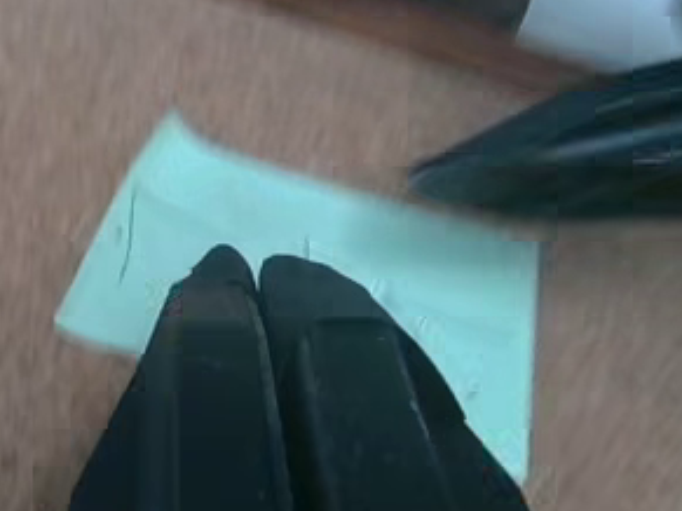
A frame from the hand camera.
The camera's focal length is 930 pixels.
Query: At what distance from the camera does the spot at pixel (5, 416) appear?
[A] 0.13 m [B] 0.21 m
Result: A
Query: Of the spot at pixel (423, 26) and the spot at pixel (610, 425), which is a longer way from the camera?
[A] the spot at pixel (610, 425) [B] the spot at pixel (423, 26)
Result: B
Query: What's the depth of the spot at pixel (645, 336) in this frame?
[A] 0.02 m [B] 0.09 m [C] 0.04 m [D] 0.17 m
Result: D
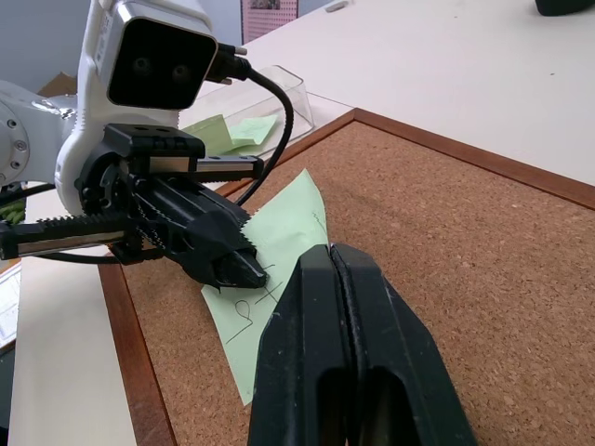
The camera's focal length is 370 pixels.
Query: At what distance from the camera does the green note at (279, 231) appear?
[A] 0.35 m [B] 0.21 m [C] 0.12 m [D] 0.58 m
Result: C
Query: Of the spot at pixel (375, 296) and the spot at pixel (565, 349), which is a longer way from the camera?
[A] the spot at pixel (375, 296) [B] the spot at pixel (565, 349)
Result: B
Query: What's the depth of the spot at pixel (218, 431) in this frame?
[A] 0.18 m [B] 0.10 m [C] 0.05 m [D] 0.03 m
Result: A
